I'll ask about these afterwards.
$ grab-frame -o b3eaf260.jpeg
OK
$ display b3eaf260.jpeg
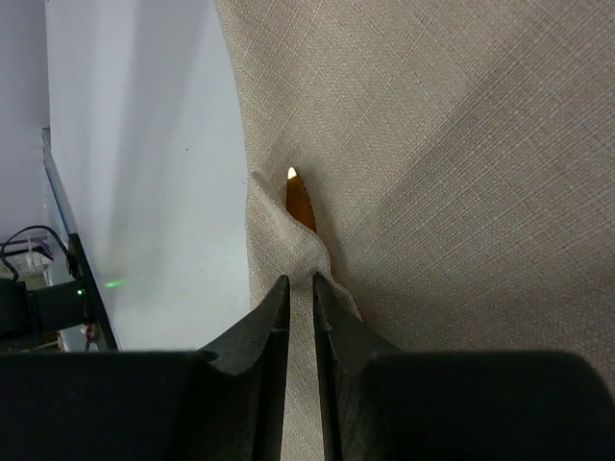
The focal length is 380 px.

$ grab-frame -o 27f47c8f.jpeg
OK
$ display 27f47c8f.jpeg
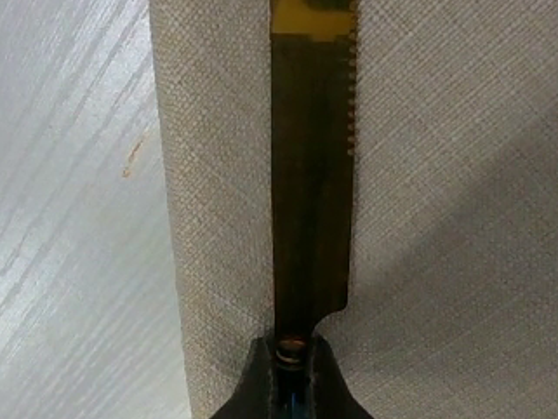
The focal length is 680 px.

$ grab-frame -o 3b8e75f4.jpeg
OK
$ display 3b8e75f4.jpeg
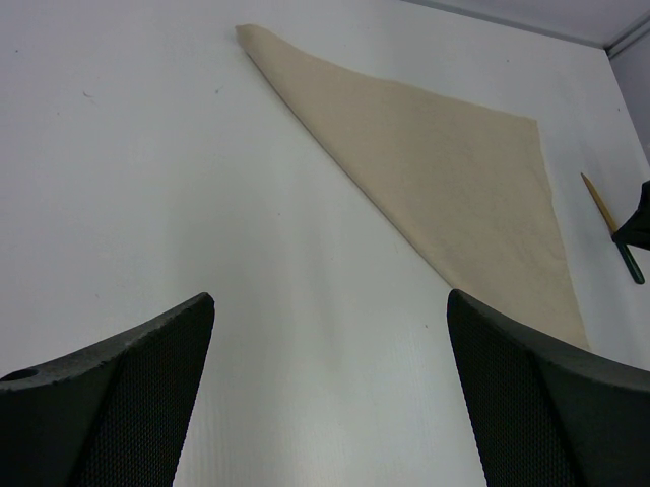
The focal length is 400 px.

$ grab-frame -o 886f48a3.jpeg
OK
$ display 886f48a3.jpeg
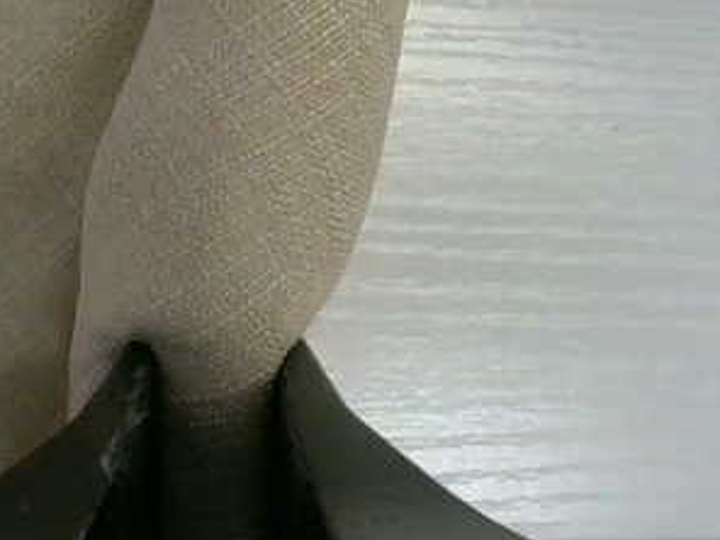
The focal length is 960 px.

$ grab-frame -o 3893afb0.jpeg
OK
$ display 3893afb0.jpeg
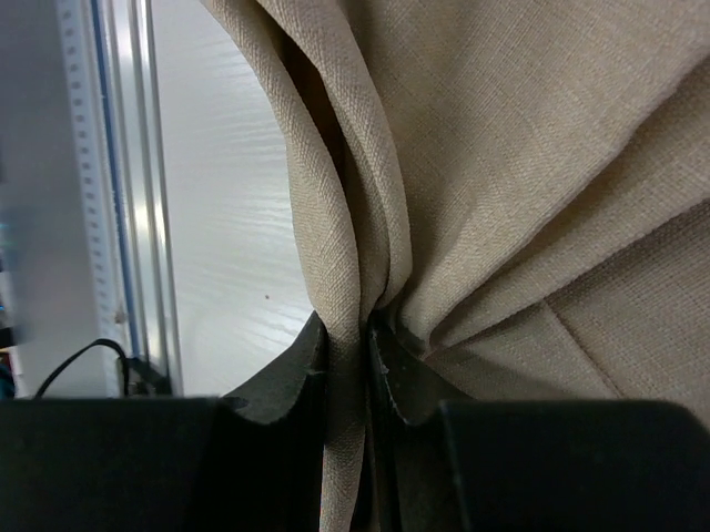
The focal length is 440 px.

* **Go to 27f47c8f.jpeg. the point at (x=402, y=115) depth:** 12.7 centimeters
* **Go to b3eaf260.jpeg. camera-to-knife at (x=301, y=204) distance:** 15.1 centimeters
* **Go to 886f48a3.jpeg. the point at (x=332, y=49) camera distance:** 12.5 centimeters
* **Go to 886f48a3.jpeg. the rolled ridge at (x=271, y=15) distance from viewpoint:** 12.2 centimeters
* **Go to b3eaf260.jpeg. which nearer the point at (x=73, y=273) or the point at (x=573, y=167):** the point at (x=573, y=167)
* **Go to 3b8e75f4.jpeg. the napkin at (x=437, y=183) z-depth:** 52.9 centimeters
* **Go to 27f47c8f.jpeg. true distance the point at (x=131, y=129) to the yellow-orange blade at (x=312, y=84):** 4.2 centimeters
